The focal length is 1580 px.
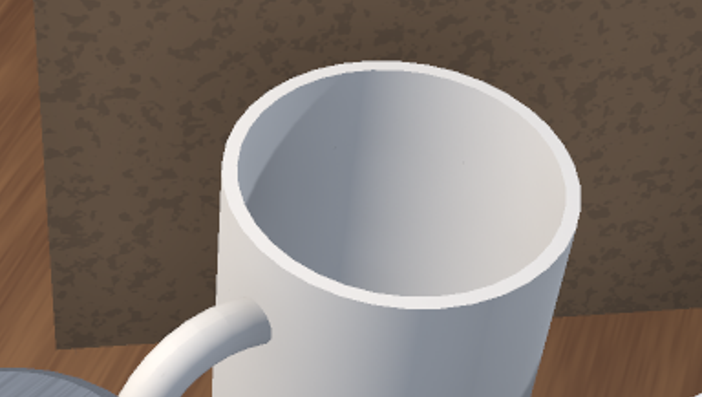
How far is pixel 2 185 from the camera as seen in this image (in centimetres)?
44.7

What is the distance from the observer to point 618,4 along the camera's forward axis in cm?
35.6

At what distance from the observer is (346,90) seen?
0.337 meters

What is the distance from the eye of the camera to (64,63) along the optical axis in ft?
1.119

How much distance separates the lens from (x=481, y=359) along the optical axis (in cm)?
30.3

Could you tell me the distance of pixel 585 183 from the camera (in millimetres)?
395

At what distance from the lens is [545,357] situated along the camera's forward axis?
41.9 cm
